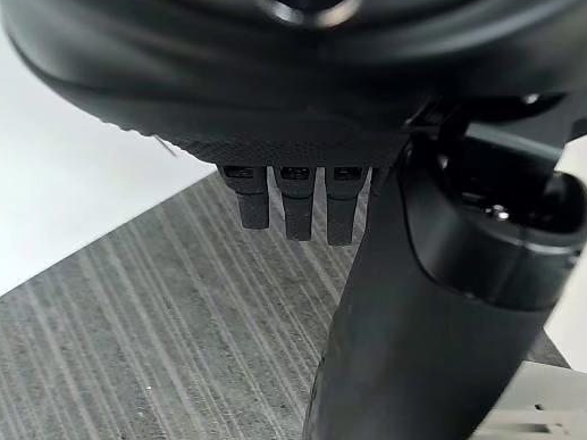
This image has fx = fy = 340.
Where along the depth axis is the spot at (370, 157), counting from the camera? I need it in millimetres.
About 81mm
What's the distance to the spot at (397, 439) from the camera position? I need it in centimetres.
About 7.4cm
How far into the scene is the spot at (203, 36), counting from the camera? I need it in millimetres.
About 48mm
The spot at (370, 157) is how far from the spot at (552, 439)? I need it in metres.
About 0.103m
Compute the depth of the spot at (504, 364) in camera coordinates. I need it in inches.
About 2.3in
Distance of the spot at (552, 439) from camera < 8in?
Yes
